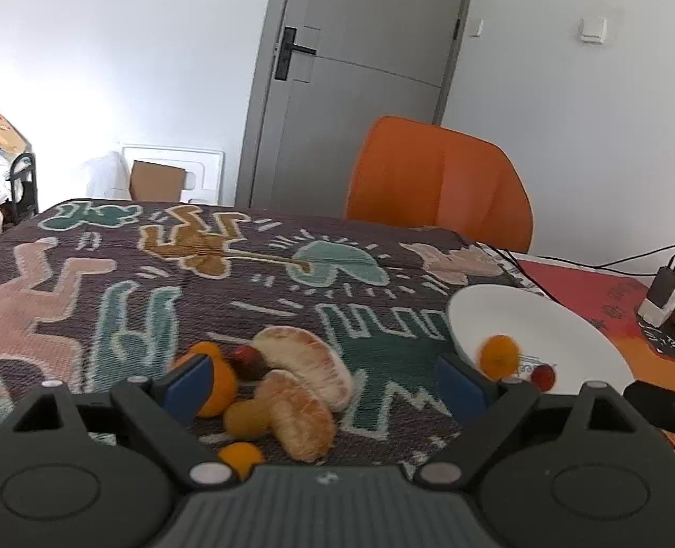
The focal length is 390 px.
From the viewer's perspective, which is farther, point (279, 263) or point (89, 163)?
point (89, 163)

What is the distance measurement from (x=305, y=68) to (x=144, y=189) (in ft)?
2.847

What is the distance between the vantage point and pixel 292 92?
1543mm

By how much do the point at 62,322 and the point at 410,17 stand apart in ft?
5.865

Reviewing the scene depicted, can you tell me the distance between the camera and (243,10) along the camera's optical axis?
131.5cm

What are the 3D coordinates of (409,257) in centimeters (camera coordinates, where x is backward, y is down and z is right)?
(-48.9, -2.1, 9.1)

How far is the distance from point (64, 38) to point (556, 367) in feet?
6.411

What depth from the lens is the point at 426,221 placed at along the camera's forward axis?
0.871m

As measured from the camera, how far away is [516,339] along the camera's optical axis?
372 mm

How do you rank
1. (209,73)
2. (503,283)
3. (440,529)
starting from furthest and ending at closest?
(209,73)
(503,283)
(440,529)

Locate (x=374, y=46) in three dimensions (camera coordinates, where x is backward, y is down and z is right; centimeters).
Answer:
(-151.1, -99.5, 16.7)

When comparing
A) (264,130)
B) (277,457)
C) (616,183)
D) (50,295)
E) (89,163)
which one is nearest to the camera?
(277,457)

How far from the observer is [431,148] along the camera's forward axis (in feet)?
2.787

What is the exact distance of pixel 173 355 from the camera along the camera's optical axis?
0.854 feet

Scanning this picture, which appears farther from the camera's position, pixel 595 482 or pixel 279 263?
pixel 279 263

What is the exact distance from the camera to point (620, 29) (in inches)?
28.78

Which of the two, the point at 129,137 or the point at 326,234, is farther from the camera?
the point at 129,137

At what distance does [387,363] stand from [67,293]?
0.933ft

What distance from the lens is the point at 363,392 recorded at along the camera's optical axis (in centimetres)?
27.9

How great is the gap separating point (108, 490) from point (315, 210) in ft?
5.948

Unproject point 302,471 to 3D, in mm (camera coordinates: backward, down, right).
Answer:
(-61, 34, -6)

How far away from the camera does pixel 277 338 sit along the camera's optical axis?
0.291m

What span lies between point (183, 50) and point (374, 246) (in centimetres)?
140.9
